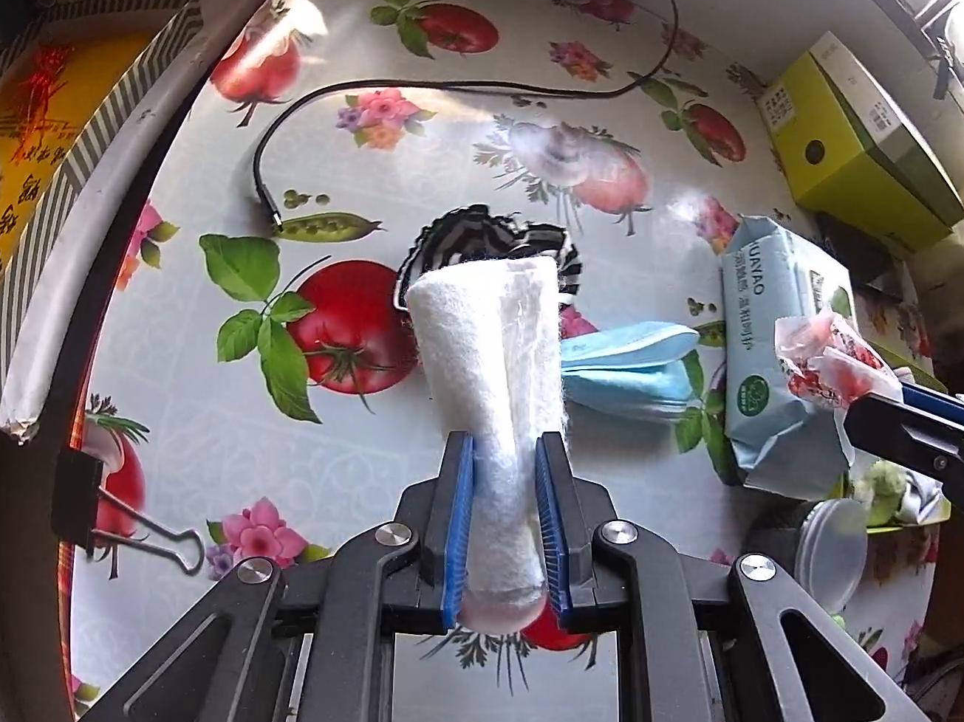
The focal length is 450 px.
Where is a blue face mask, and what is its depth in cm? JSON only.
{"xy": [627, 370], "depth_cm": 21.6}
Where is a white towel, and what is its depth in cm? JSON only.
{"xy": [484, 320], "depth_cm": 12.8}
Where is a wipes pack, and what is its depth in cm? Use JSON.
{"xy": [783, 436], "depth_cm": 20.8}
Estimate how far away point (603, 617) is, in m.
0.066
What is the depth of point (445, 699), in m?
0.164
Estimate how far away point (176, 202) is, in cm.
19.0
